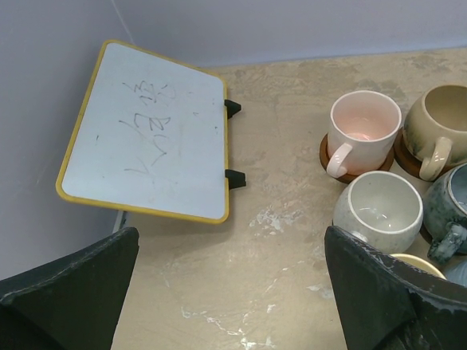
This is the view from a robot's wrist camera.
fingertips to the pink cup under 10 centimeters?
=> no
